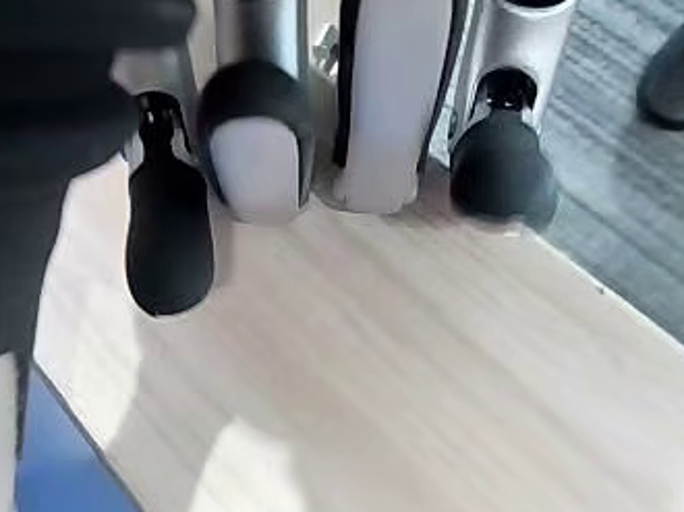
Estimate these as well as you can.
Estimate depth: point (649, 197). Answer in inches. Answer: I'd say 26 in.
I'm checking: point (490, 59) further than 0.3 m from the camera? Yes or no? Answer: No.
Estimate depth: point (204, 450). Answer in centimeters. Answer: Somewhere near 15 cm.
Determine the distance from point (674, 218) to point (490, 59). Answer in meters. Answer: 0.58 m
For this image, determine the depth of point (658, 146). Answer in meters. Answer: Approximately 0.65 m.
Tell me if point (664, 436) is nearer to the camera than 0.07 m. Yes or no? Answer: No.
